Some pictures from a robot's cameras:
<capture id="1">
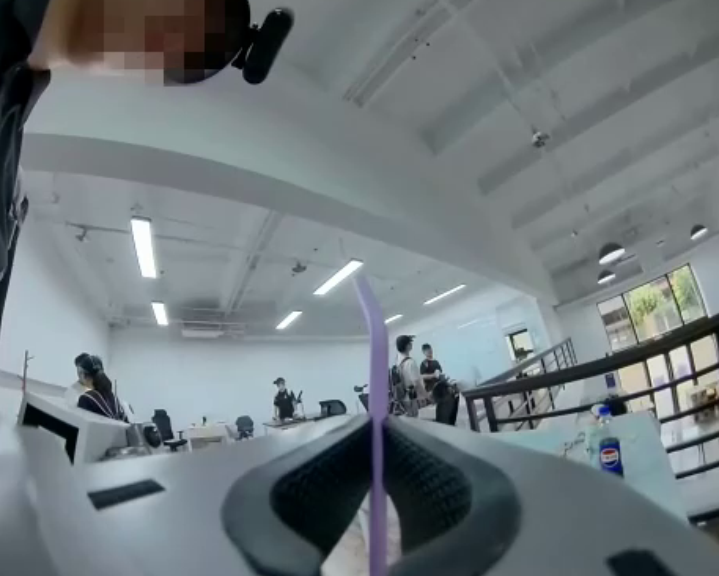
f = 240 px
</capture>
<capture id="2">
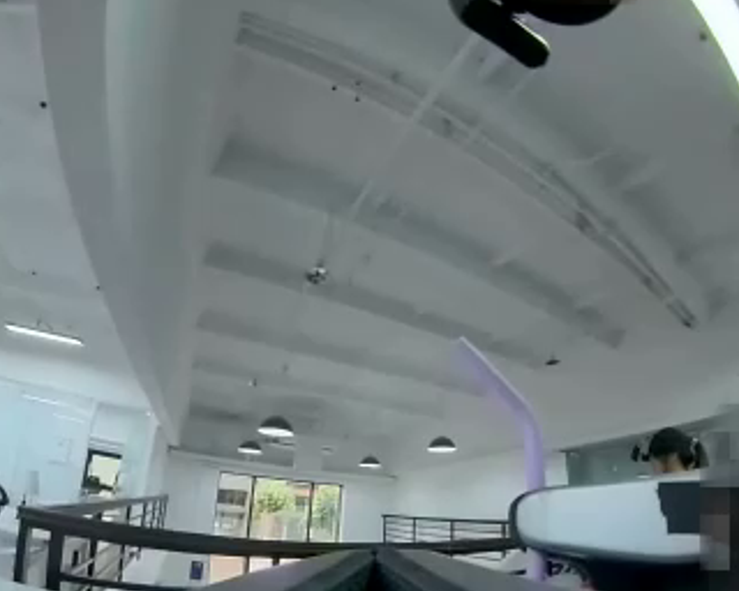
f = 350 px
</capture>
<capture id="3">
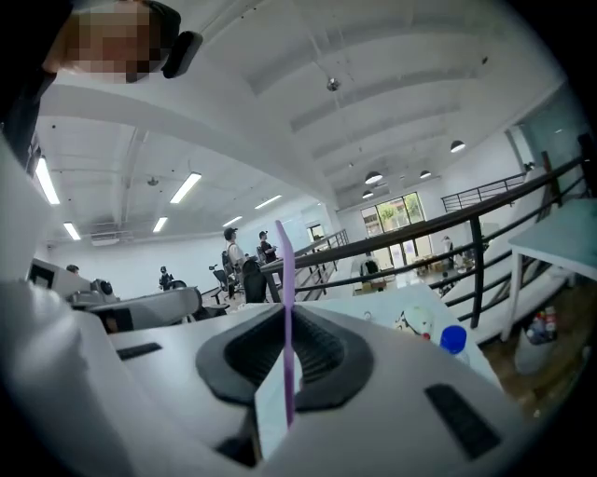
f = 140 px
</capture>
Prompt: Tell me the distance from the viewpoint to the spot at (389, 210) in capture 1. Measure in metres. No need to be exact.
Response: 1.6

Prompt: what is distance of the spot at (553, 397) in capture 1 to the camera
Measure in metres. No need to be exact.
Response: 2.9

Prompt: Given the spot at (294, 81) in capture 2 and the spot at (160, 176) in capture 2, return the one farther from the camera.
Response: spot at (294, 81) in capture 2

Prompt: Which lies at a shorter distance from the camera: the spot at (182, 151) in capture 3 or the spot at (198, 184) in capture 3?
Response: spot at (182, 151) in capture 3

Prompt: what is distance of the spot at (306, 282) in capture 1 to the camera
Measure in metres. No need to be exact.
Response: 5.7

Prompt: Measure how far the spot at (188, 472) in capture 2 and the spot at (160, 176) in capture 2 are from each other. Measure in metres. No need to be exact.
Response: 6.8

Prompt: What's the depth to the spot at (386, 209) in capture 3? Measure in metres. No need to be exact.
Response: 6.2

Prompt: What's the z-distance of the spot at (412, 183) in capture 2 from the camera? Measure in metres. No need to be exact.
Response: 3.1

